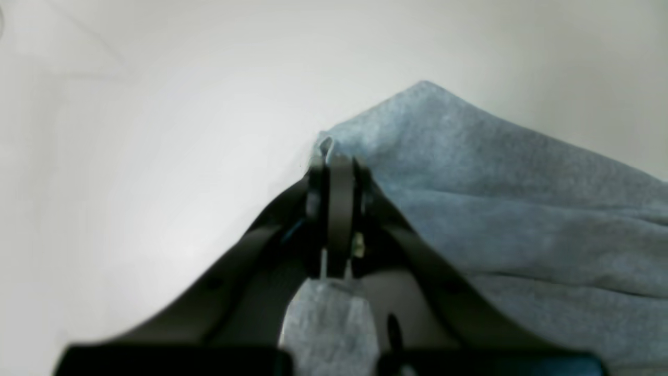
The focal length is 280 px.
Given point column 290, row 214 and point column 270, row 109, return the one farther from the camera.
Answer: Point column 270, row 109
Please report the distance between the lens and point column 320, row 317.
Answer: Roughly 7.5 inches
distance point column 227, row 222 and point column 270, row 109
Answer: Roughly 3.6 inches
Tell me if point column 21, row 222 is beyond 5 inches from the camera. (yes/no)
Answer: Yes
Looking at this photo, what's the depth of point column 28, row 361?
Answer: Roughly 7.7 inches
